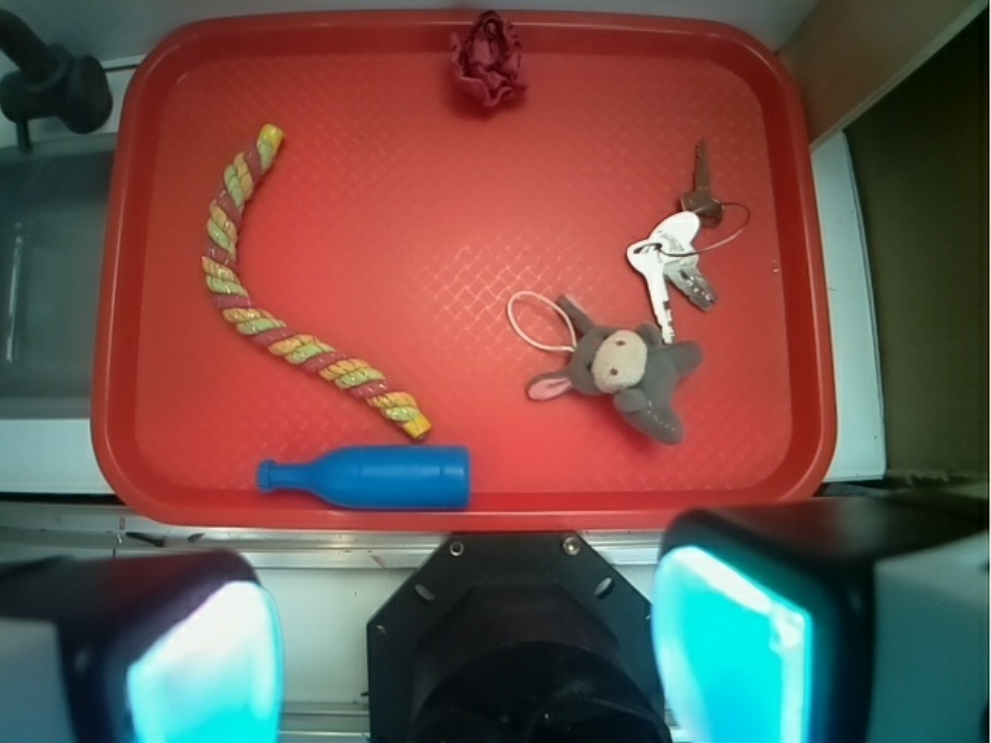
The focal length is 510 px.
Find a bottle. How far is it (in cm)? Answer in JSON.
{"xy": [372, 475], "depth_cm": 25.4}
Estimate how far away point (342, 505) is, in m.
0.26
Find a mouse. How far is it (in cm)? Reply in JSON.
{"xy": [620, 369], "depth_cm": 25.8}
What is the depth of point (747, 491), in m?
0.28
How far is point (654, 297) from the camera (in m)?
0.29
